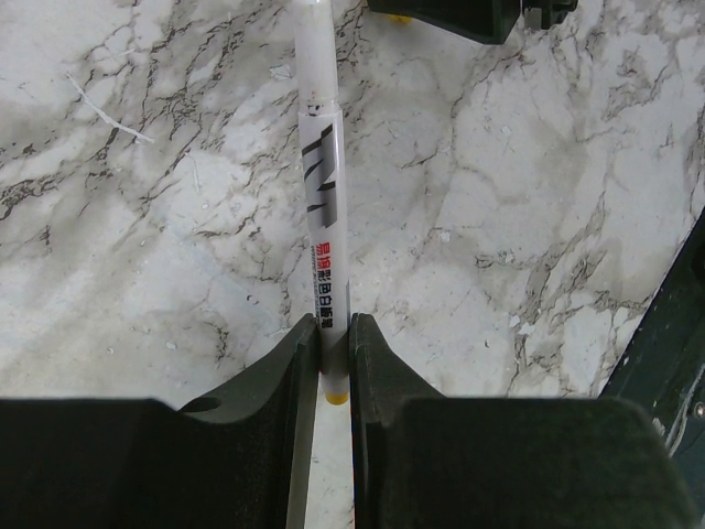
more distant: the spot at pixel <51, 343> or the spot at pixel <508, 257> = spot at pixel <508, 257>
the spot at pixel <334, 513> camera range (centimeters) = 21
the spot at pixel <412, 250> depth (from camera) (centimeters) = 24
the spot at pixel <82, 222> camera range (centimeters) = 18
the spot at pixel <61, 148> or the spot at pixel <300, 69> farther away = spot at pixel <61, 148>
3D dist the spot at pixel <51, 343> to the spot at pixel <61, 148> (centimeters) = 8
measured distance the spot at pixel <412, 250> to the spot at pixel <300, 69> (centimeters) = 16
